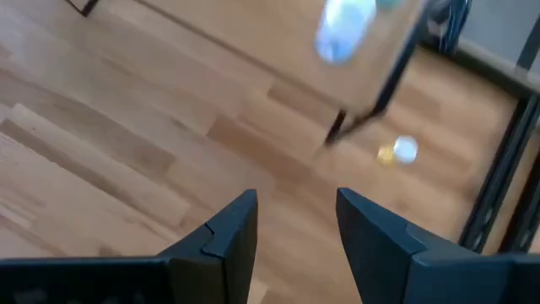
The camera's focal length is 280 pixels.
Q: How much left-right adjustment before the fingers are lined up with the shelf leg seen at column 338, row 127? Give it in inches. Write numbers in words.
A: three inches right
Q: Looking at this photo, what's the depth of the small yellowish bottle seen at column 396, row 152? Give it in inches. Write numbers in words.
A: fifteen inches
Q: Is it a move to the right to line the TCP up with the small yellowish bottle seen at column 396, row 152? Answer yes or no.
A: yes
